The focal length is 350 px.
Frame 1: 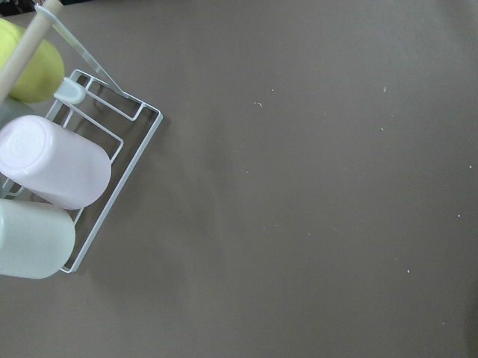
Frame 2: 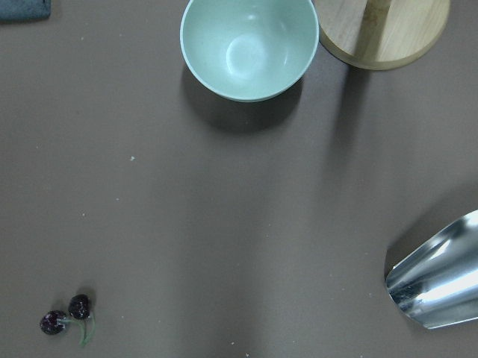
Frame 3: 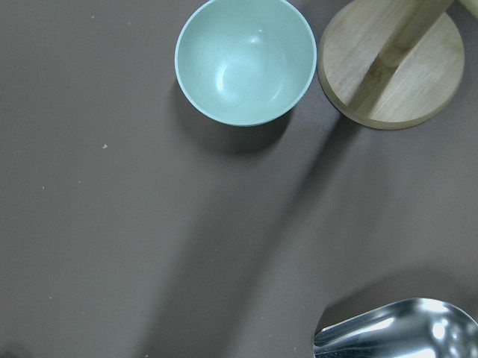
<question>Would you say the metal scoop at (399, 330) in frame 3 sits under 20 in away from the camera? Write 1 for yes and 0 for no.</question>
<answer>1</answer>
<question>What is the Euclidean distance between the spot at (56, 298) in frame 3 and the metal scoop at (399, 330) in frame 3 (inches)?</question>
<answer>14.0 in</answer>
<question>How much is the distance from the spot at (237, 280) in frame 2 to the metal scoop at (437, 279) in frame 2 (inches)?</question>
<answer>8.0 in</answer>
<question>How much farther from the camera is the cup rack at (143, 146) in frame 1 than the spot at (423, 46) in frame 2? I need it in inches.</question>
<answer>2.7 in</answer>
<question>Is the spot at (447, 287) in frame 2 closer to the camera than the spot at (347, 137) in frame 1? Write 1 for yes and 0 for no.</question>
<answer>1</answer>
